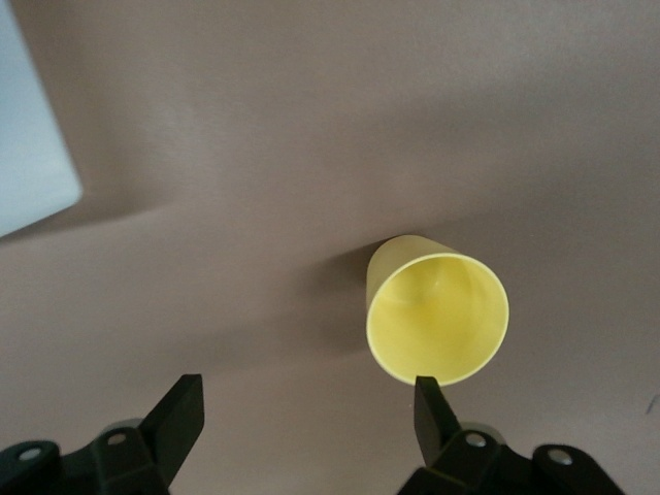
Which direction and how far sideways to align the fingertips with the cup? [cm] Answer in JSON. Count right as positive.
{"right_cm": 8.1}
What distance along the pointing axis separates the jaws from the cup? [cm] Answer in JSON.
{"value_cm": 11.1}
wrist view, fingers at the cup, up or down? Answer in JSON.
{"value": "up"}
